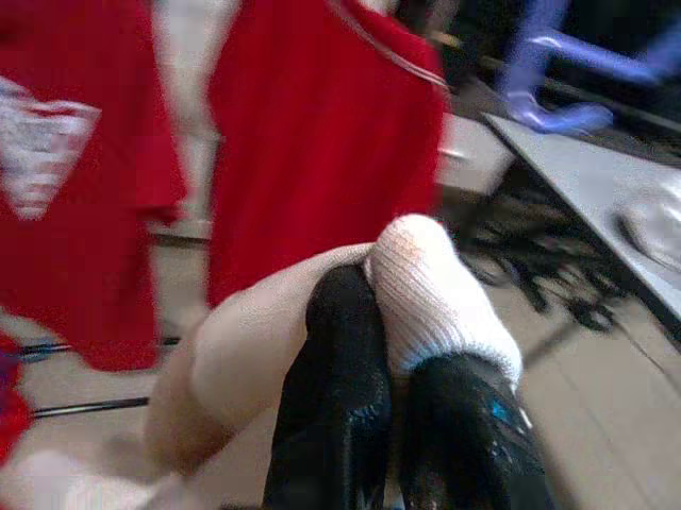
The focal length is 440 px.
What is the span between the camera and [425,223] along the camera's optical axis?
0.274 ft

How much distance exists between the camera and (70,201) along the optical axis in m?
0.46

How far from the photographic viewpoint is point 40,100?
1.302 ft

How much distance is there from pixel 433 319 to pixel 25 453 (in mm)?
927

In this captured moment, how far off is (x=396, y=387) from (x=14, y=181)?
0.55m

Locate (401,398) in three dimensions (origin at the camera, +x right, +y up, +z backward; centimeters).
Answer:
(0.9, -2.2, -6.6)

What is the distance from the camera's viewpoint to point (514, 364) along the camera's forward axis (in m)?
0.07

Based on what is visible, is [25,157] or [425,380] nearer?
[425,380]

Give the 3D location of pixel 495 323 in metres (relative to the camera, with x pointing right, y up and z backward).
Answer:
(0.024, -0.011, -0.068)

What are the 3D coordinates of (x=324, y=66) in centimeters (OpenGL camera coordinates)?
(-2.2, 21.4, -48.9)

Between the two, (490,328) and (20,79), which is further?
(20,79)

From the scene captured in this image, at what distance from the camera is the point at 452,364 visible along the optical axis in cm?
6.1

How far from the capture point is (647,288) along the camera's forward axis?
0.44 meters

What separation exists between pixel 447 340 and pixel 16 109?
49.9 centimetres

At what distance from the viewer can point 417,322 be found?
0.217ft

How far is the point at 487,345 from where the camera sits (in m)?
0.06

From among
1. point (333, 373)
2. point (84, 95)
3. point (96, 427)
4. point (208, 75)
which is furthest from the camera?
point (96, 427)

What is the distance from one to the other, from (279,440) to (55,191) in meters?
0.51

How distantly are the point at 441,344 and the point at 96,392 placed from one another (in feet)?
3.01

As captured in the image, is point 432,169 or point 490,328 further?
point 432,169

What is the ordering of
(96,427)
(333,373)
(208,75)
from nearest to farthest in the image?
(333,373), (208,75), (96,427)

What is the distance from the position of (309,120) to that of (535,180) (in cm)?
30.7

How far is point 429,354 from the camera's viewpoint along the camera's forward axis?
2.51 inches
